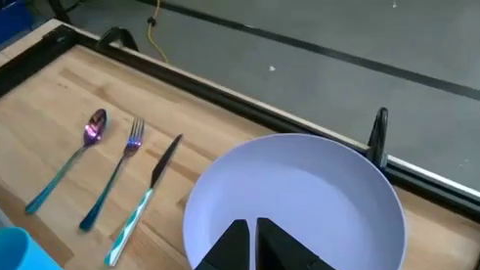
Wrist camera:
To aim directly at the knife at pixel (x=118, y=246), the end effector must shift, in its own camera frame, down.
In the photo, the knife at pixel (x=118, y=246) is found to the left of the gripper.
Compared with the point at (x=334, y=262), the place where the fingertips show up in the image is higher.
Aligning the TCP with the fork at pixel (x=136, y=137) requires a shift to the left.
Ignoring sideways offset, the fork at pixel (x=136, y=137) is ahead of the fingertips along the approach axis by 16.4 in.
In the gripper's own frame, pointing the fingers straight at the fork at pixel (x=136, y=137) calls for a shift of 5.8 in left and 2.6 in down.
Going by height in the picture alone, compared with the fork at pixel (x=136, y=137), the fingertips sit lower.
